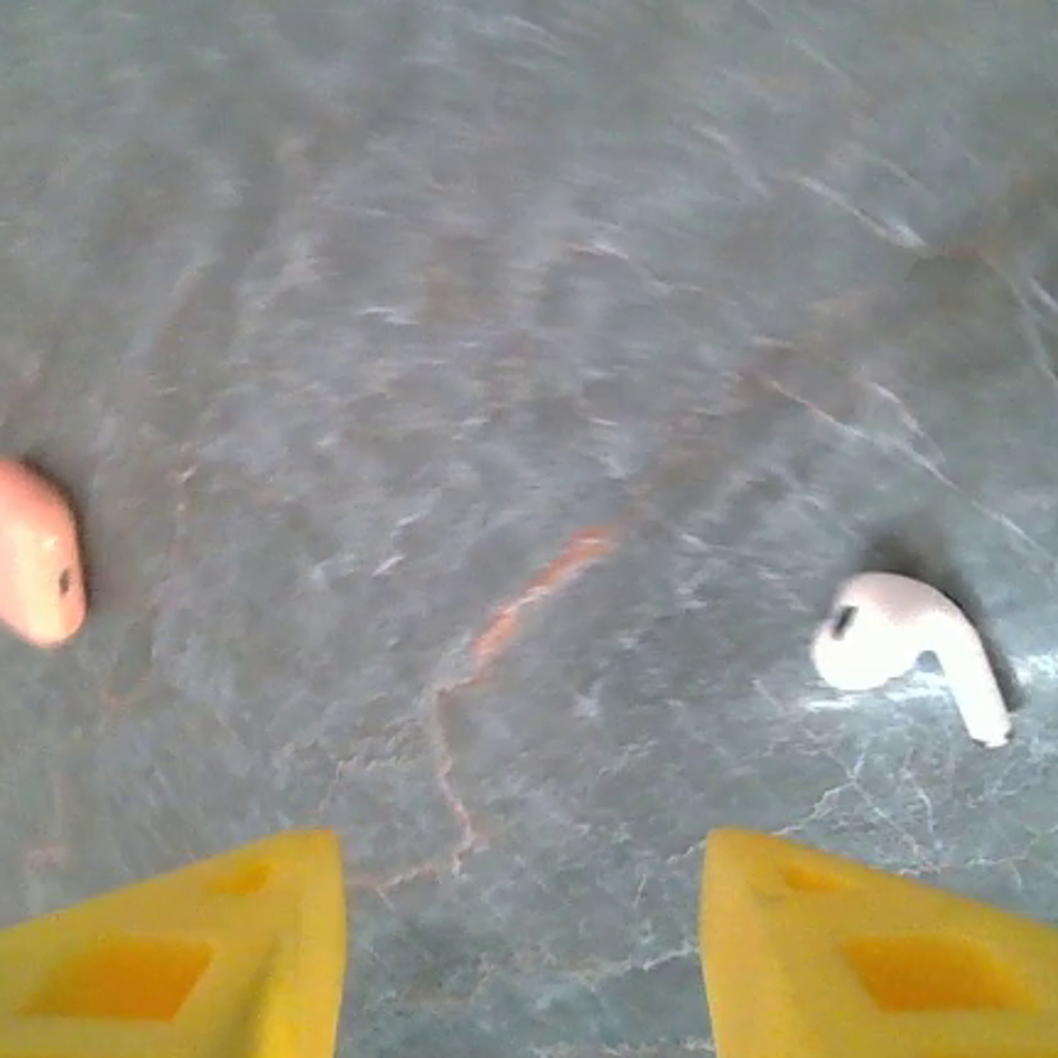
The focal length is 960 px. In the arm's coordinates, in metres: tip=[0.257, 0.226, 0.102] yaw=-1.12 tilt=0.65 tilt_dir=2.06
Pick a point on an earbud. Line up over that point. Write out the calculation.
Earbud: at (889, 619)
Spot straight below the gripper: (843, 540)
Gap right in the picture ≈ 0.012 m
Gap up in the picture ≈ -0.005 m
Picture right, in the arm's axes = (cos(yaw), sin(yaw)) = (cos(-1.12), sin(-1.12)) = (0.436, -0.900)
Picture up, in the arm's axes = (-sin(yaw), cos(yaw)) = (0.900, 0.436)
Move = gap right · picture right + gap up · picture up = 0.012 · (0.436, -0.900) + (-0.005) · (0.900, 0.436) = (0.001, -0.013) m
New position = tip + move = (0.257, 0.226) + (0.001, -0.013) = (0.258, 0.213) m
Distance to move = √(0.001² + (-0.013)²) = 0.013 m
Lined up already (within 0.02 m)? 0.013 < 0.02, so yes
